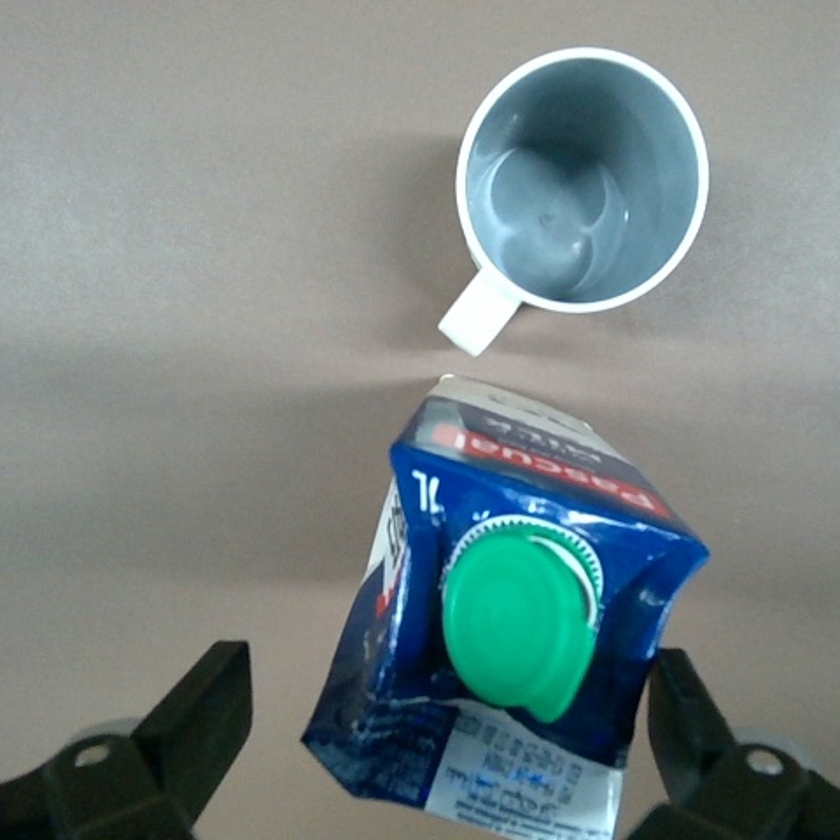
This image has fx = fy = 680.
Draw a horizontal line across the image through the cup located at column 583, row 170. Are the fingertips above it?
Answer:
No.
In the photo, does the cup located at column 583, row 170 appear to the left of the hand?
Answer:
No.
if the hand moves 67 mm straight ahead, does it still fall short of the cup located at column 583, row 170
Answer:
Yes.
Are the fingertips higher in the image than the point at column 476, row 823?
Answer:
Yes.
